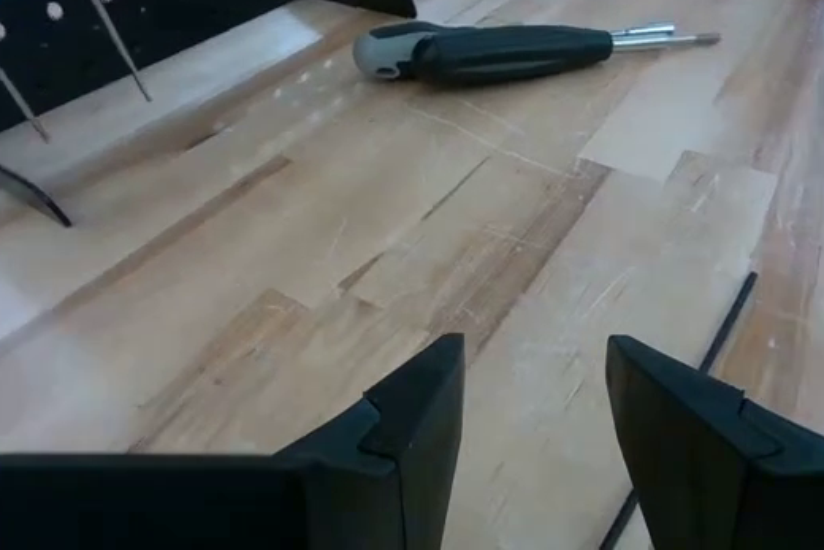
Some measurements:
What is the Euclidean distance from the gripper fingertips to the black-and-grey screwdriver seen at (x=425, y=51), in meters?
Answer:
0.223 metres in a straight line.
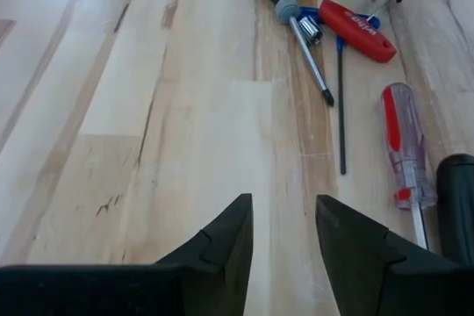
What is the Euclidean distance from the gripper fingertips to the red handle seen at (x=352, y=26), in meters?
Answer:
0.202 metres in a straight line.
